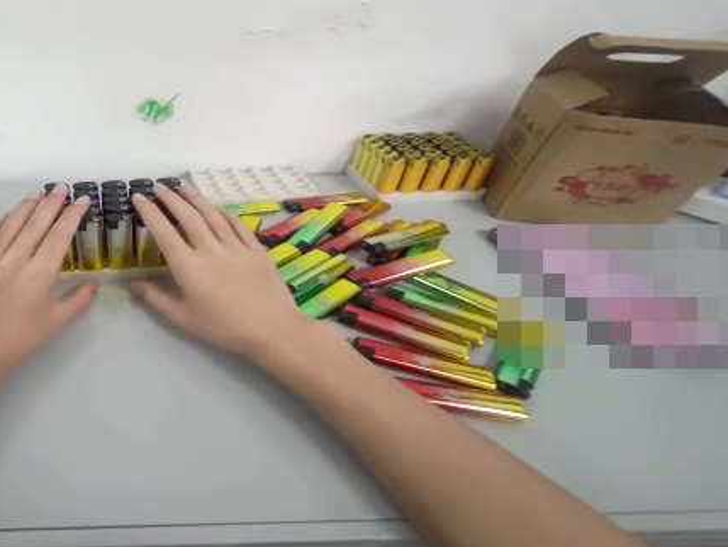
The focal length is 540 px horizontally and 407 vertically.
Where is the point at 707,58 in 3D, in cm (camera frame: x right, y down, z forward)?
(26.4, -23.9, 55.7)

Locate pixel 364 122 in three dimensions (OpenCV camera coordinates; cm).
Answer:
(0.9, -20.4, 59.6)

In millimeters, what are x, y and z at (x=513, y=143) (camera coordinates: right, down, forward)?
(135, -165, 599)

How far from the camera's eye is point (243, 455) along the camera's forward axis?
34.0 cm

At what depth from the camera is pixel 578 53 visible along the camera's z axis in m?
0.540

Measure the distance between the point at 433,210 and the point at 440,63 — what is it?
0.188 meters

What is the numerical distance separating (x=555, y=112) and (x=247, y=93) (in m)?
0.254

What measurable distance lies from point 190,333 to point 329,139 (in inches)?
13.61

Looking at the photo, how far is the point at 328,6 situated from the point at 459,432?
1.381ft

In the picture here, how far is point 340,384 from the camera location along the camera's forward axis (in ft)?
1.118

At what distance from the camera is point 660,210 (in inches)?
24.82

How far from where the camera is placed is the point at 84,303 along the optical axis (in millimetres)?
372

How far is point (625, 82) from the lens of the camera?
1.907 ft

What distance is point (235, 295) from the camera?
1.191ft

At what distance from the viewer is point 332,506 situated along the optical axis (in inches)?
13.53

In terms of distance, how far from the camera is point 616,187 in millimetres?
597
